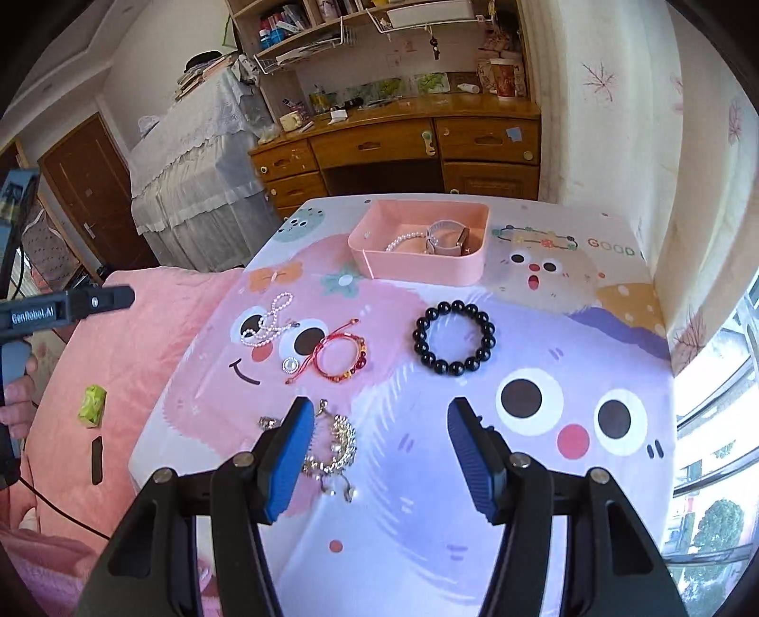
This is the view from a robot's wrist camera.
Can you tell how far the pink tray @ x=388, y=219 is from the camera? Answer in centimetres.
approx. 44.2 cm
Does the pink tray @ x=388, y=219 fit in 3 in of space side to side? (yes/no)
no
